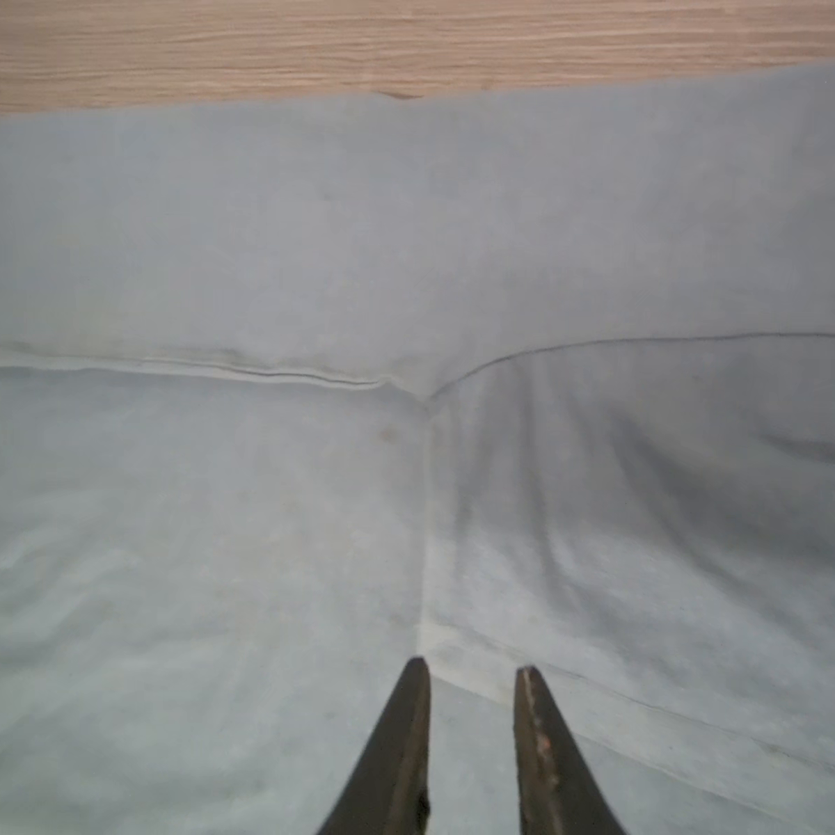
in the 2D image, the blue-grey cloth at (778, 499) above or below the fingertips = above
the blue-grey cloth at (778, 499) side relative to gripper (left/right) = right
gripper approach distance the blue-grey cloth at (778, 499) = 0.086 meters
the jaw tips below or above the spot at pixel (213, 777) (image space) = above
